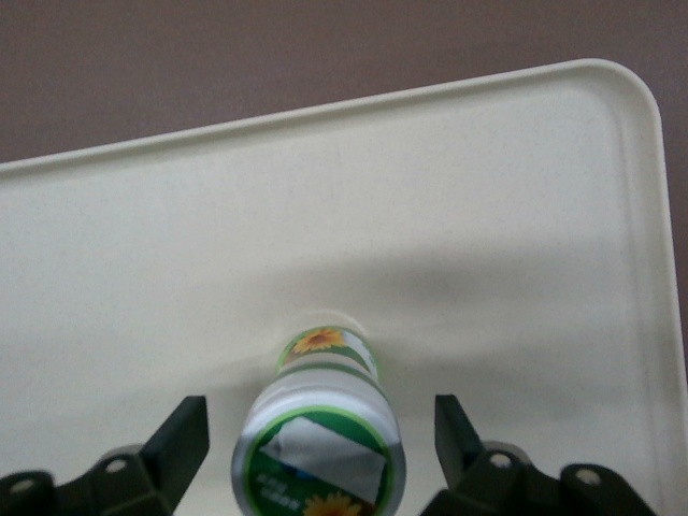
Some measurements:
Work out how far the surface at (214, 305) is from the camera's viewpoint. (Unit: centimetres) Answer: 20.6 centimeters
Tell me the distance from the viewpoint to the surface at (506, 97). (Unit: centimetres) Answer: 19.9 centimeters
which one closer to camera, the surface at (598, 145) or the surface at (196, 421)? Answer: the surface at (196, 421)
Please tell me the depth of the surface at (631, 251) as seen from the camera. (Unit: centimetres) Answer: 20.7 centimeters
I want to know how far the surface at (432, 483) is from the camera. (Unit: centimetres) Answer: 21.6 centimeters
